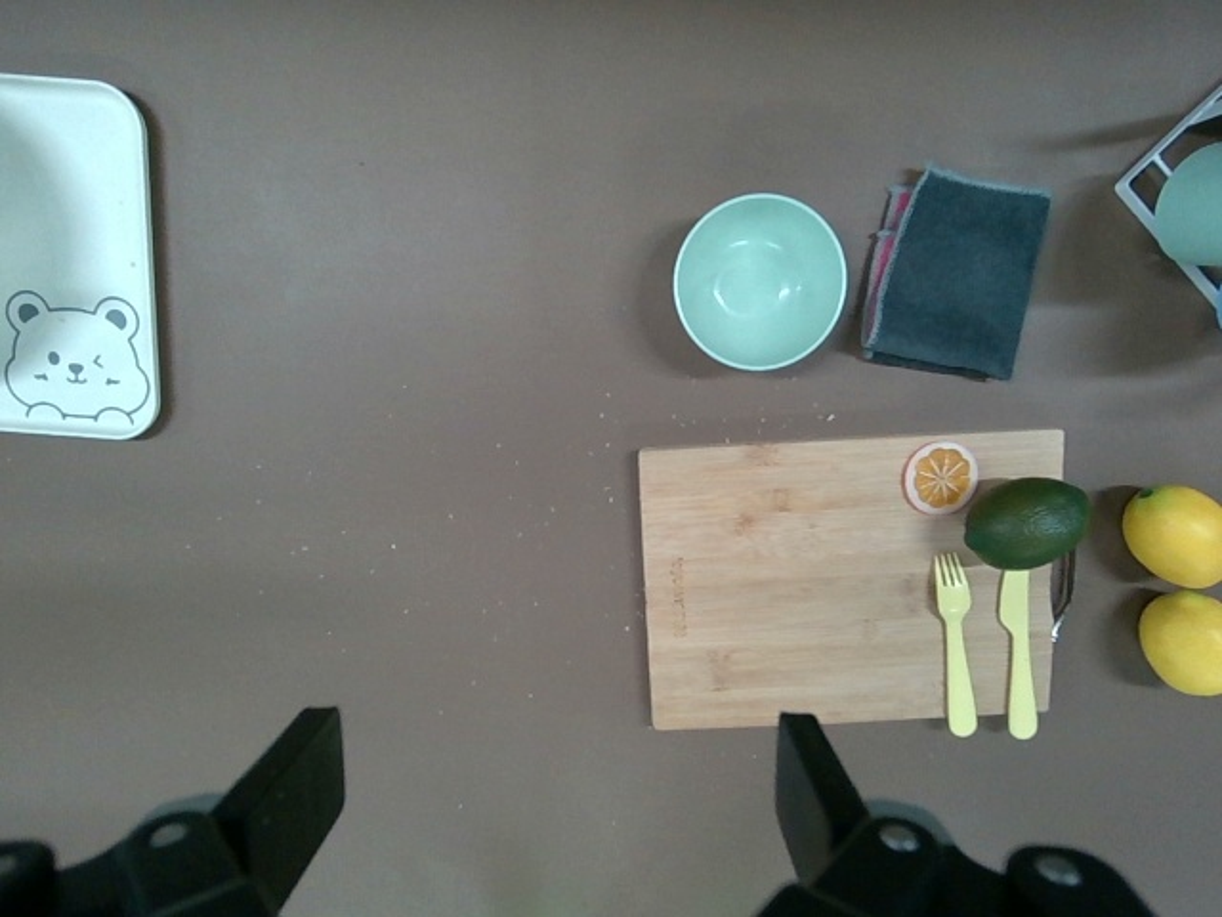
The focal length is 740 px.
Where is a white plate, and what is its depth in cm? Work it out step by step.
Position in the image: (79, 325)
Edges: (80, 81), (80, 436)
Span in pixels = 436 - 81 = 355 px
Physical span ≈ 26.9 cm
Depth = focal length * physical span / span in pixels = 740 * 26.9 / 355 = 56.1 cm
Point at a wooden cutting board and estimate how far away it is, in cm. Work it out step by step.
Position in the image: (787, 549)
Edges: (850, 440), (864, 719)
Span in pixels = sqrt((864 - 850)^2 + (719 - 440)^2) = 279 px
Physical span ≈ 23.4 cm
Depth = focal length * physical span / span in pixels = 740 * 23.4 / 279 = 62.1 cm
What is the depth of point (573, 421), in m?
0.585
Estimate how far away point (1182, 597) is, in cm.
57.1
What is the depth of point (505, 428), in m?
0.588
